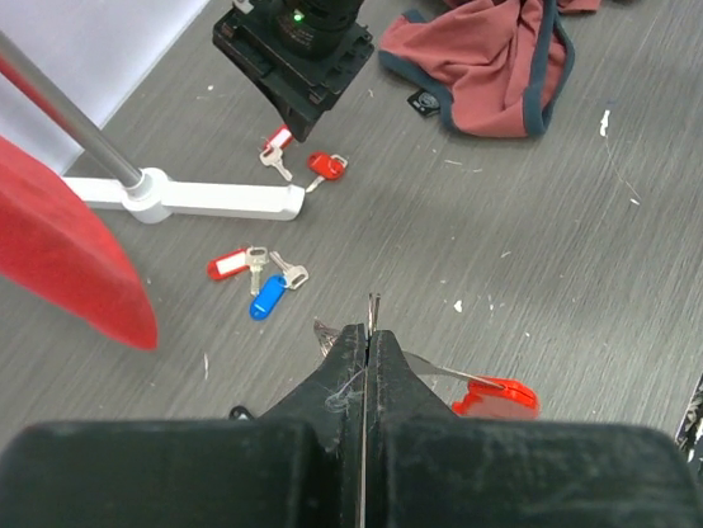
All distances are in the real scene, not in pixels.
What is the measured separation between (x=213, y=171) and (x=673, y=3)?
1.725 ft

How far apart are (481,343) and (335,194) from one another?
0.696ft

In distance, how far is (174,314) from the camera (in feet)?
1.646

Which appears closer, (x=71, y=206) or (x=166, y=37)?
(x=71, y=206)

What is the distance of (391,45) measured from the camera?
0.553 m

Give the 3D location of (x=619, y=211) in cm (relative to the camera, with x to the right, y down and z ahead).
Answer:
(23.9, -4.7, 43.4)

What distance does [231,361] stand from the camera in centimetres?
46.5

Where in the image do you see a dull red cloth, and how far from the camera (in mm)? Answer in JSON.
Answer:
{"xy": [485, 51], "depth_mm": 512}

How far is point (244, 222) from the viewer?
0.529 metres

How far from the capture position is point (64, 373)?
504mm

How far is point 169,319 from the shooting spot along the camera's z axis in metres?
0.501

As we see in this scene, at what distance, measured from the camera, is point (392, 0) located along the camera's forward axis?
2.019 ft

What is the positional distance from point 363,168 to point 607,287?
0.260m

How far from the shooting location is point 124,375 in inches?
19.14

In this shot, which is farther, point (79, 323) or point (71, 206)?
point (79, 323)

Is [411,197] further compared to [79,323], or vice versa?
[79,323]

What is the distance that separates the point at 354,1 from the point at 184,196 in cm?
29.3

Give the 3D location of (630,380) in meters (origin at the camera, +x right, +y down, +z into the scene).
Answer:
(0.217, 0.091, 0.375)
